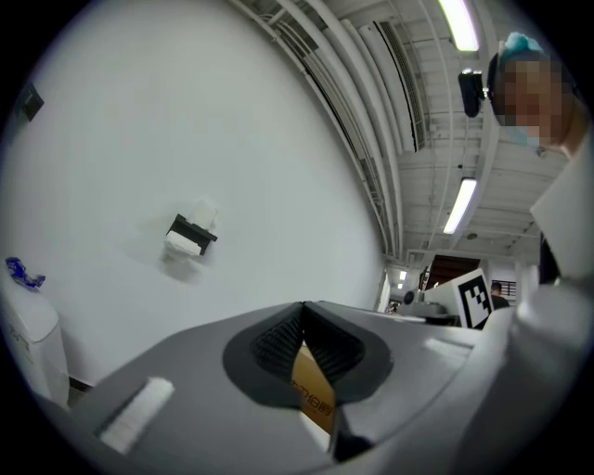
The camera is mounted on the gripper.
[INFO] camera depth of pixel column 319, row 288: 1.2m
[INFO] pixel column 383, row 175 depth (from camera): 1.4m
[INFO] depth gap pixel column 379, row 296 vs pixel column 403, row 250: 0.5m
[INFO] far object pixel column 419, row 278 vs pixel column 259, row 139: pixel column 419, row 278
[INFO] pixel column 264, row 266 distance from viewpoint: 0.7m
